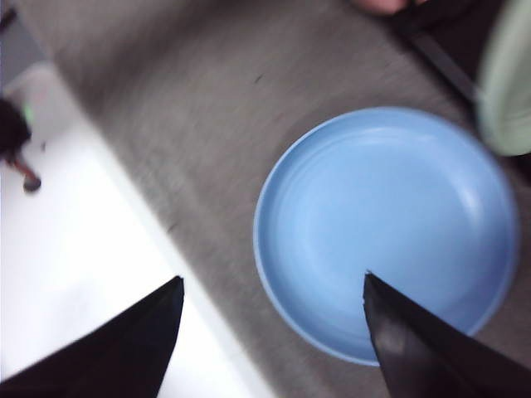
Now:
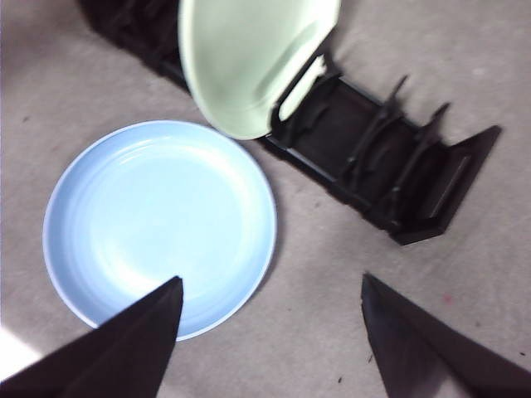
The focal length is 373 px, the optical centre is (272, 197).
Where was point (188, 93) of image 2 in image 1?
[437, 79]
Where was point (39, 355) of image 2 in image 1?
[224, 320]
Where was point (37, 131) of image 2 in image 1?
[266, 94]
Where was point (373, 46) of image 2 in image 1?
out of view
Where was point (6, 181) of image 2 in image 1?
[228, 140]
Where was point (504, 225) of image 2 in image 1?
out of view
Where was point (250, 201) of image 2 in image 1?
[484, 230]
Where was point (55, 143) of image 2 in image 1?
[280, 111]
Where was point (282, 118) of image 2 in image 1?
out of view
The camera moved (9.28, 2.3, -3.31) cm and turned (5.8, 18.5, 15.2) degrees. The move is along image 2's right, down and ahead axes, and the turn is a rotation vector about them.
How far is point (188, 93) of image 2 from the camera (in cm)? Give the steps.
Match in image 1: (437, 79)
Lens distortion: small
Without the rotation = (437, 79) rotated by (-5.8, -18.5, -15.2) degrees = (278, 106)
Shift in x = 278 - 188 = 90 px
Pixels from centre = 278 - 272 = 6 px
Depth = (focal length × move right - pixels from centre × move ahead) / shift = (373 × 9.28 - 6 × (-3.31)) / 90 = (3461.44 - (-19.86)) / 90 = 3481.3 / 90 = 38.7 cm
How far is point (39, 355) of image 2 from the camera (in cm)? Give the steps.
Match in image 1: (224, 320)
Lens distortion: small
Without the rotation = (224, 320) rotated by (-5.8, -18.5, -15.2) degrees = (134, 403)
Shift in x = 134 - 39 = 95 px
Pixels from centre = 134 - 272 = -138 px
Depth = (focal length × move right - pixels from centre × move ahead) / shift = (373 × 9.28 - (-138) × (-3.31)) / 95 = (3461.44 - 456.78) / 95 = 3004.66 / 95 = 31.6 cm
